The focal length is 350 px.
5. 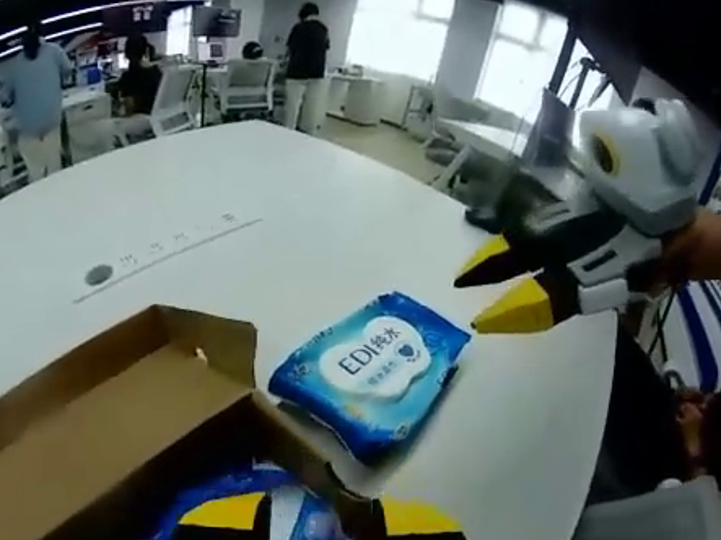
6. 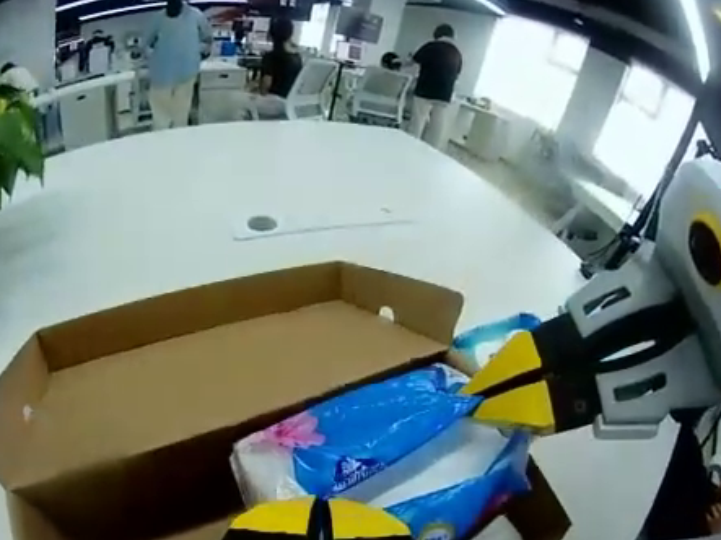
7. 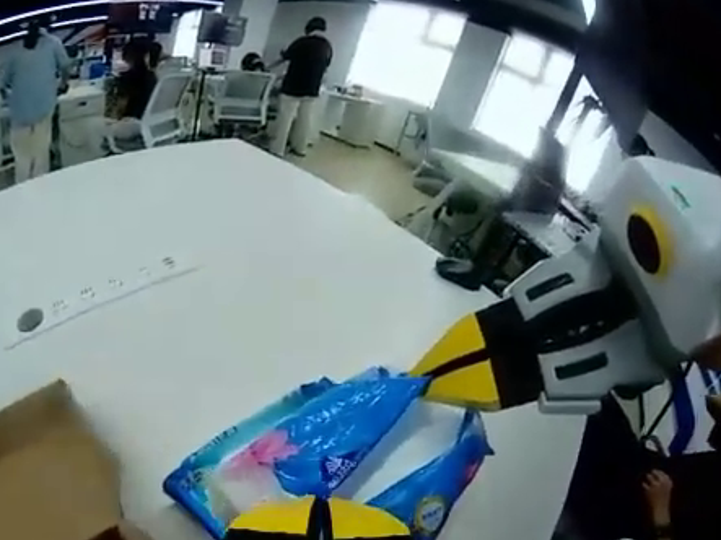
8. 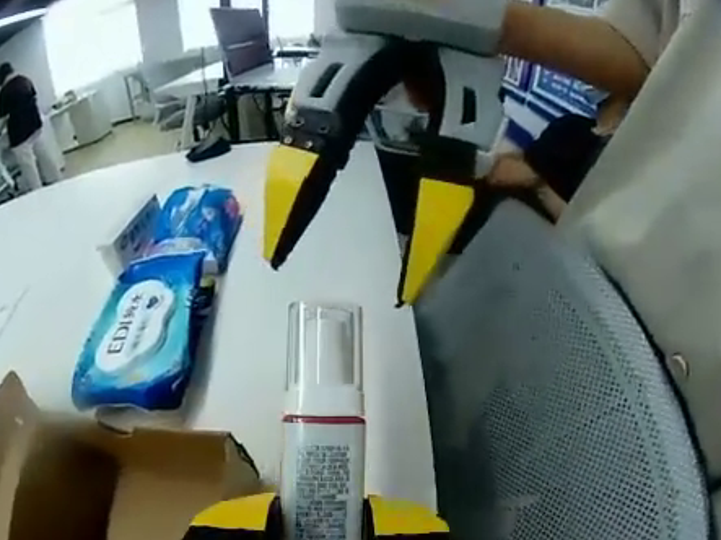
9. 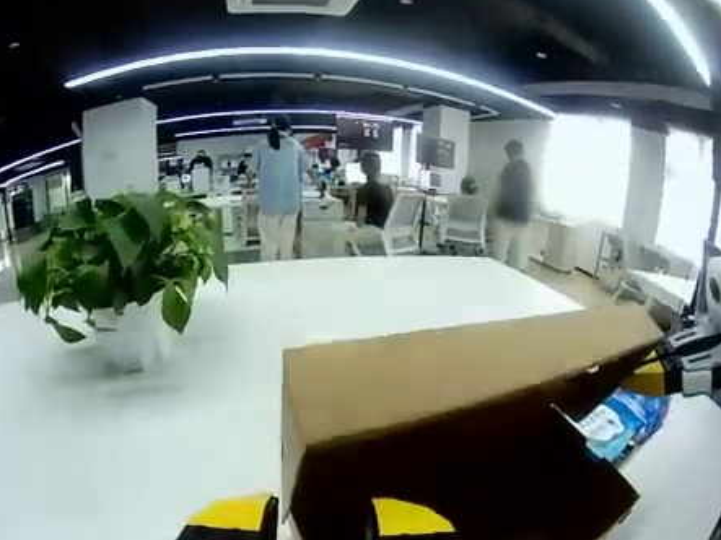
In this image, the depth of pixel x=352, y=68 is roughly four hundred thirty-nine centimetres.
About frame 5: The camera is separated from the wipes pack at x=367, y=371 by twenty-seven centimetres.
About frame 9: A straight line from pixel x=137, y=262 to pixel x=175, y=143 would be six hundred thirty-three centimetres long.
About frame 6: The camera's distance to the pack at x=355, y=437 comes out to thirteen centimetres.
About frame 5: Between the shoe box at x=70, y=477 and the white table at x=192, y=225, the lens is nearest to the shoe box.
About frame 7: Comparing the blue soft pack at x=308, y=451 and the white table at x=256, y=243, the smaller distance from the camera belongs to the blue soft pack.
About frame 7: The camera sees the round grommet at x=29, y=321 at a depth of twenty-seven centimetres.
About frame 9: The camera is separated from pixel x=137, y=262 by forty centimetres.
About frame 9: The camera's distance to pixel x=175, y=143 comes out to five hundred thirty-nine centimetres.
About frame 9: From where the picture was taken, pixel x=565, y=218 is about four hundred twenty-nine centimetres away.
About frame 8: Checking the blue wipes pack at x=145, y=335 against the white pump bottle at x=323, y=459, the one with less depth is the white pump bottle.
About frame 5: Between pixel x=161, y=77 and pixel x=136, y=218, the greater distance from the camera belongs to pixel x=161, y=77.
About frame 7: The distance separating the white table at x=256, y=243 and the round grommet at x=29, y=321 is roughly thirty-six centimetres.
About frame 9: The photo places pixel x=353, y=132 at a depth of three hundred nine centimetres.
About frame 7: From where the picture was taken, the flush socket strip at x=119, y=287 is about thirty-six centimetres away.
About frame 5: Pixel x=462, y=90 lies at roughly three hundred eighty-two centimetres from the camera.
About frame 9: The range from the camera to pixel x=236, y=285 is eighty-six centimetres.
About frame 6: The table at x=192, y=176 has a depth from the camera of fifty-five centimetres.
